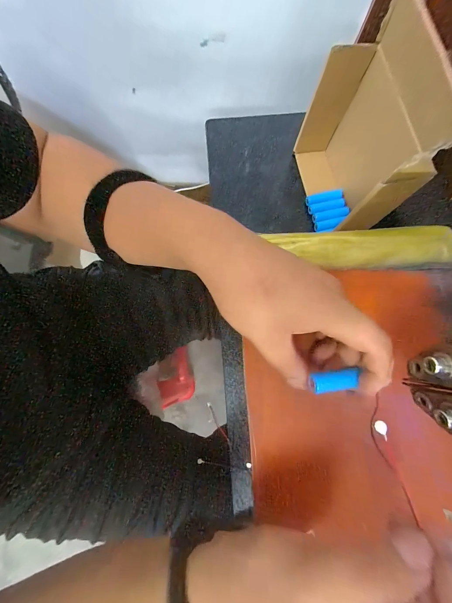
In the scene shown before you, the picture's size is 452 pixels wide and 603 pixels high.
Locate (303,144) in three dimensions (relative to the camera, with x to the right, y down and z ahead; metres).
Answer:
(0.117, -0.238, 0.369)

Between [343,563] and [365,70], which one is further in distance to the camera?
[365,70]

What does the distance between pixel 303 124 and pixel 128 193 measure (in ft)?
0.921

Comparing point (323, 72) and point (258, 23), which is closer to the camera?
point (323, 72)

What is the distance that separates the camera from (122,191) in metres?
0.203

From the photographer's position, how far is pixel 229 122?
0.389 meters

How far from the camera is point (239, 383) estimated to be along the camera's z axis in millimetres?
318

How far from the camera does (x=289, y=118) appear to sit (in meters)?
0.383

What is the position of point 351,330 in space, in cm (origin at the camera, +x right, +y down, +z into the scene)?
(7.5, 1.8, 14.7)

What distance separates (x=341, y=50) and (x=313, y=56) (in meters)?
0.589

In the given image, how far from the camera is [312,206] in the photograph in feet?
1.169

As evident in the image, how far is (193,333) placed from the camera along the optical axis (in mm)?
487

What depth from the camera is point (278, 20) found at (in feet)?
1.744

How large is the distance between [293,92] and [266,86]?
0.356ft

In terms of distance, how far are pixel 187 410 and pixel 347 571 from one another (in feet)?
3.101

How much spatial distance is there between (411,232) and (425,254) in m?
0.024

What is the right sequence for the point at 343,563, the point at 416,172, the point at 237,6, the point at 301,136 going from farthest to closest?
the point at 237,6 → the point at 301,136 → the point at 416,172 → the point at 343,563

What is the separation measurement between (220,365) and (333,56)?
92.1 cm

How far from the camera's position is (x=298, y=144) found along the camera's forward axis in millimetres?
369

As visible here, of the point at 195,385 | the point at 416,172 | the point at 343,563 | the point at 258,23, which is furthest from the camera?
the point at 195,385

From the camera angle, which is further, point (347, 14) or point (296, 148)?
point (347, 14)

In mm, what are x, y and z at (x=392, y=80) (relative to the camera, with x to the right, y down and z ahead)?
(191, -253, 281)

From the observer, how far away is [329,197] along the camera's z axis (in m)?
0.352
